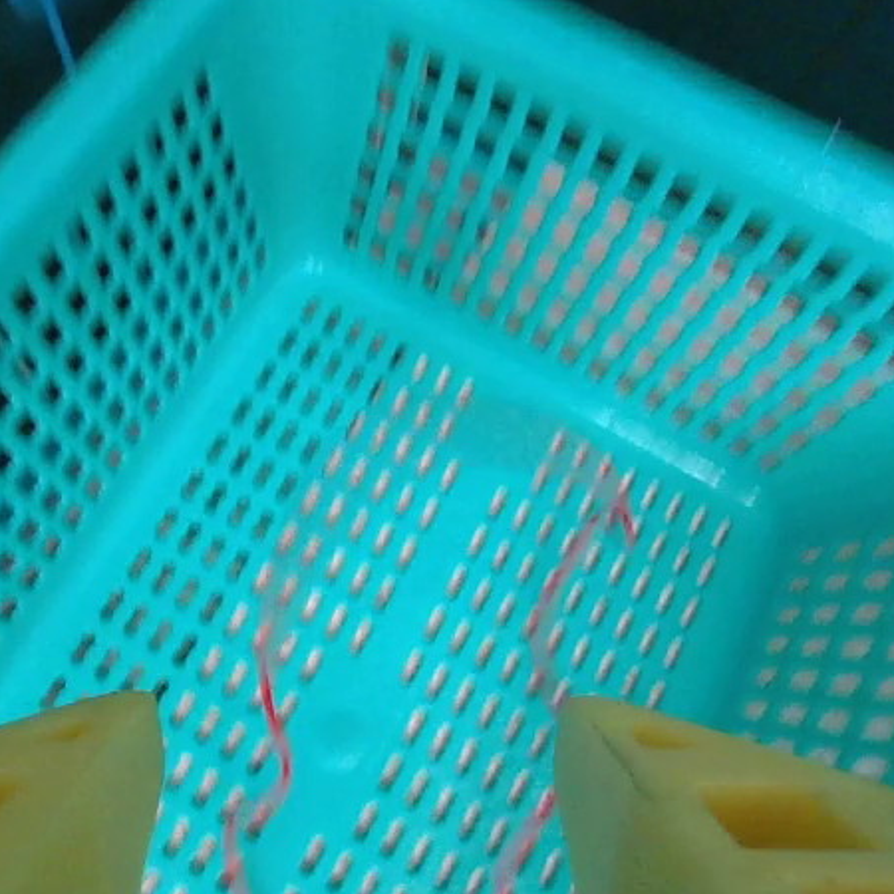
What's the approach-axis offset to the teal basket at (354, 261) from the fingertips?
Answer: 20.5 cm
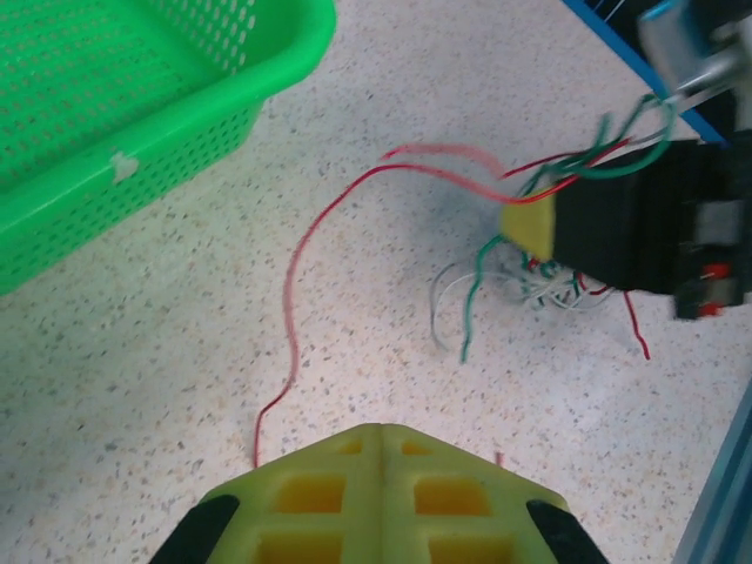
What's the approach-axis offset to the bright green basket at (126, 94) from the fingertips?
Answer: 22.5 cm
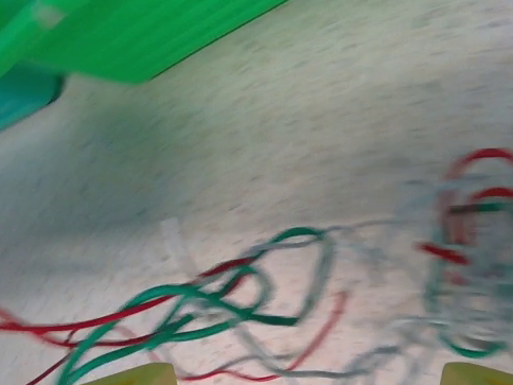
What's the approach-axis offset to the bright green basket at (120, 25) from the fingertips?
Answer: 15.6 cm
